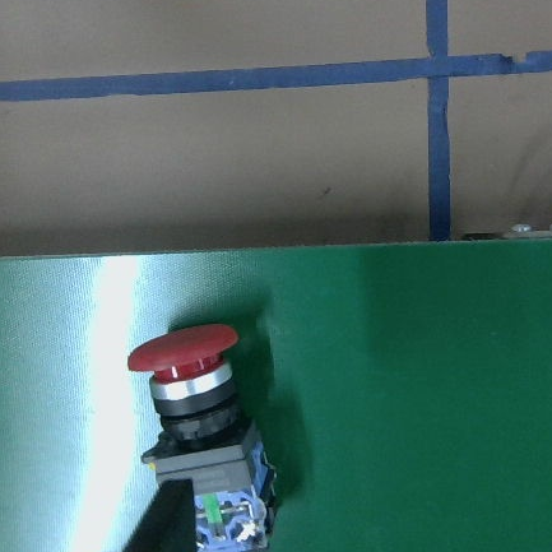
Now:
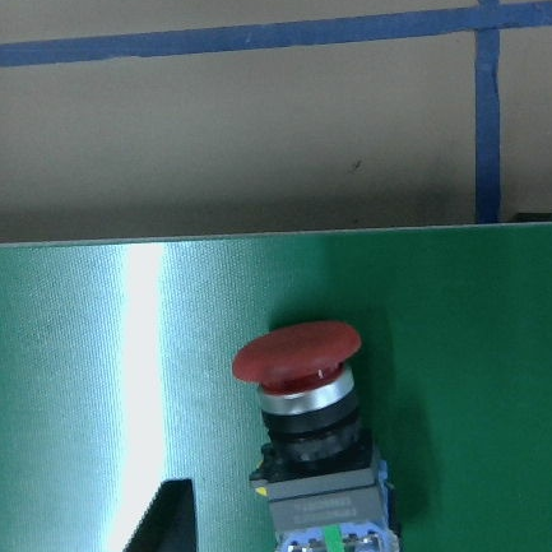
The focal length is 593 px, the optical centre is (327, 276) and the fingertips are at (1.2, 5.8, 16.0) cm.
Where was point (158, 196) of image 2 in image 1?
[147, 217]
